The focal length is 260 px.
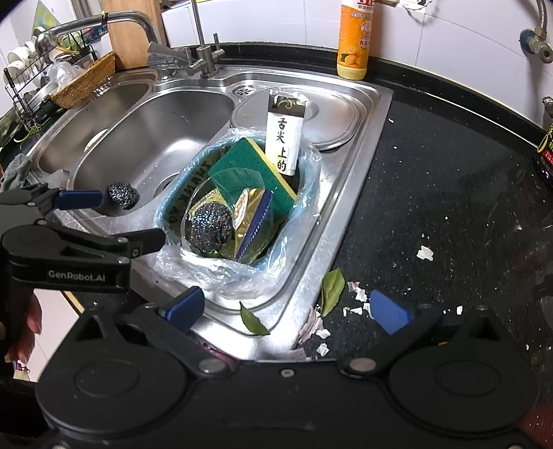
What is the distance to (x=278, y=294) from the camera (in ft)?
0.713

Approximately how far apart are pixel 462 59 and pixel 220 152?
0.456 m

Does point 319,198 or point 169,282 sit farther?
point 319,198

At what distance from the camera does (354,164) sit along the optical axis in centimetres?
29.1

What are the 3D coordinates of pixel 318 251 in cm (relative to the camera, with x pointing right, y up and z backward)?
(2.9, -2.0, -23.6)

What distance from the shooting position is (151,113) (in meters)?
0.505

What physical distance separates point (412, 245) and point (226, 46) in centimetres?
58.7

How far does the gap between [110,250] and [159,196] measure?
0.197 meters

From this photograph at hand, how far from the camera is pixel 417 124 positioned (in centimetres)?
34.0

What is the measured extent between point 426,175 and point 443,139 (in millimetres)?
100

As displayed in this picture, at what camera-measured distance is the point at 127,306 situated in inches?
8.87

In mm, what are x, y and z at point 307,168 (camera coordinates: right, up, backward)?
(24, 71, -294)

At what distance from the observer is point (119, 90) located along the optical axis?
60.2 cm

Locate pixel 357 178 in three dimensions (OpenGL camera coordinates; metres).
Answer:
(0.080, 0.057, -0.279)

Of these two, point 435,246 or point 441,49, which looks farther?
point 441,49

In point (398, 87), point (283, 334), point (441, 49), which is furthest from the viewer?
point (398, 87)

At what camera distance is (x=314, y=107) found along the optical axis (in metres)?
0.383

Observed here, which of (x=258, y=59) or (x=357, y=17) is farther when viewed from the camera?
(x=258, y=59)

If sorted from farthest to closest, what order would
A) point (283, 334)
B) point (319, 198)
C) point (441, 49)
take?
point (441, 49) > point (319, 198) > point (283, 334)

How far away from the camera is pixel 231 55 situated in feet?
1.668

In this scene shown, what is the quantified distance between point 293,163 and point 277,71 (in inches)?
10.55

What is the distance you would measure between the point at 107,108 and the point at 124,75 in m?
0.125

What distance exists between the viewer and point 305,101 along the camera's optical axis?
0.889 feet
